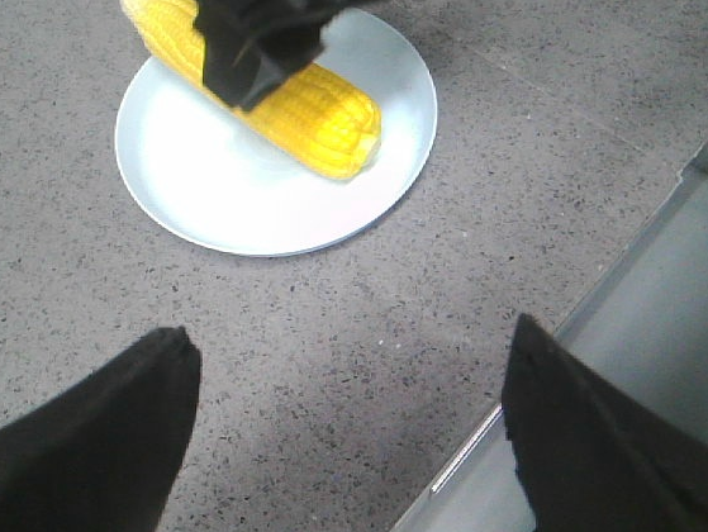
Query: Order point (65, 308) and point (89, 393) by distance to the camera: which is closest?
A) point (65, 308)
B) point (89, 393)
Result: B
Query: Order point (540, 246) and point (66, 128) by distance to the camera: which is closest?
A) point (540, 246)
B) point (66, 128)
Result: A
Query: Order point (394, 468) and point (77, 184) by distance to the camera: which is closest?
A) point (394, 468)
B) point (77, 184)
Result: A
